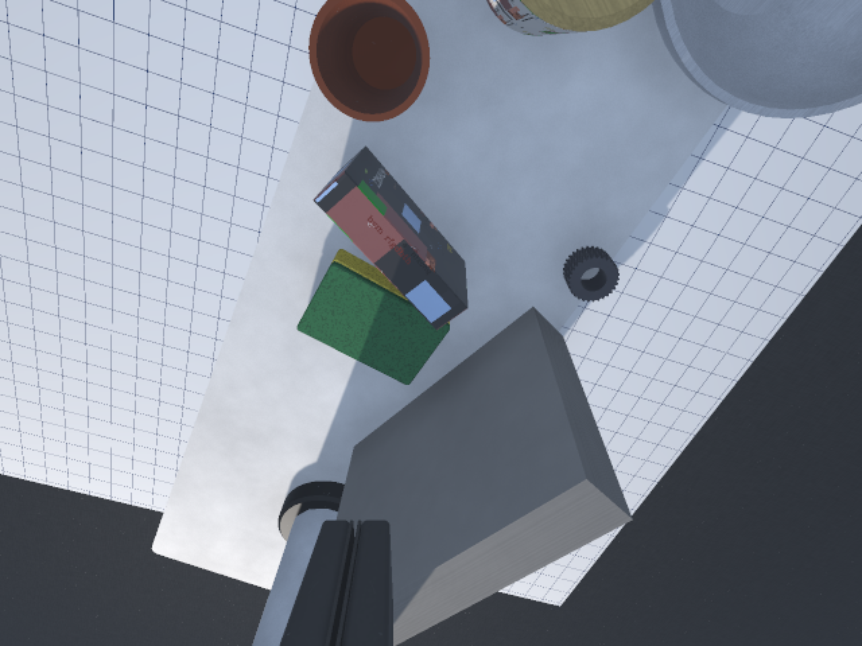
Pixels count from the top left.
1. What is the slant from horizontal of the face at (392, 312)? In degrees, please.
0
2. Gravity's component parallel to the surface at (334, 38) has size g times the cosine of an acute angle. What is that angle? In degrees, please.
6
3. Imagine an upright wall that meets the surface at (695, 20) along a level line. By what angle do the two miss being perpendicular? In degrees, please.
43
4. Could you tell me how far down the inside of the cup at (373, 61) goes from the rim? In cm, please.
5.9
